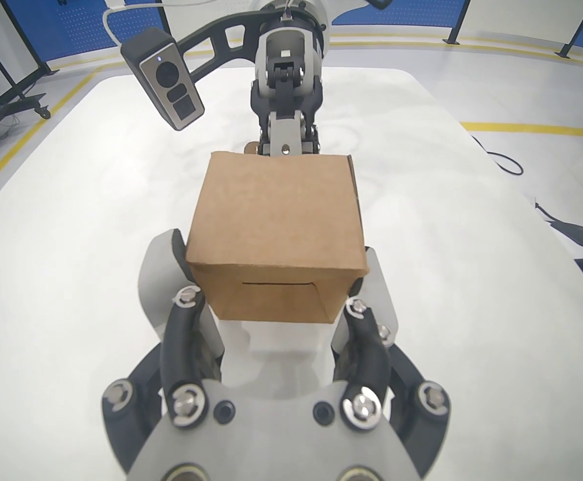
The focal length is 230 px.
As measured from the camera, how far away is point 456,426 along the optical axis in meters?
0.128

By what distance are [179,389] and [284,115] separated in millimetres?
153

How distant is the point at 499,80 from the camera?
191.4 cm

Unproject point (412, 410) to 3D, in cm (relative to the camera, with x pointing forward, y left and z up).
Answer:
(6.9, -3.7, -5.2)

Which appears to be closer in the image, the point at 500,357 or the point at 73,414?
the point at 73,414

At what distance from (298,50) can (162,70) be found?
98mm

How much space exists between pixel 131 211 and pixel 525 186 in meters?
1.669

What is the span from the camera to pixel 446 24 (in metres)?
2.383

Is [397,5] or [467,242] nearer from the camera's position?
[467,242]

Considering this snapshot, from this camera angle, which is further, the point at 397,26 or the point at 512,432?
the point at 397,26

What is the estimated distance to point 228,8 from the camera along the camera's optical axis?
6.999 feet

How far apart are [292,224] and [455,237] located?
0.602 feet

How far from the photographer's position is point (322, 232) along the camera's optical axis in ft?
0.350

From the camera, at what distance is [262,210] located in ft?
0.365

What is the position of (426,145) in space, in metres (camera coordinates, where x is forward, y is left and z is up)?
(0.303, -0.171, 0.121)

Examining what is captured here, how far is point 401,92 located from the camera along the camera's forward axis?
0.394 m

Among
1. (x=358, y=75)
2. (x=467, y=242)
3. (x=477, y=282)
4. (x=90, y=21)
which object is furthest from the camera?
(x=90, y=21)

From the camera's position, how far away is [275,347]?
0.150 metres

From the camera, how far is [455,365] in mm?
149

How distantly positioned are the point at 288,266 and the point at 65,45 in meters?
3.736

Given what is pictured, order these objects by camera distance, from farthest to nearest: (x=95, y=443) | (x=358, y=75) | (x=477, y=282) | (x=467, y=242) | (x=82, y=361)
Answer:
(x=358, y=75) > (x=467, y=242) > (x=477, y=282) > (x=82, y=361) > (x=95, y=443)

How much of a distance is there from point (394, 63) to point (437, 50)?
694 mm

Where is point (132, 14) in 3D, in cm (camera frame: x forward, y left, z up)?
(202.4, 153.2, 220.1)
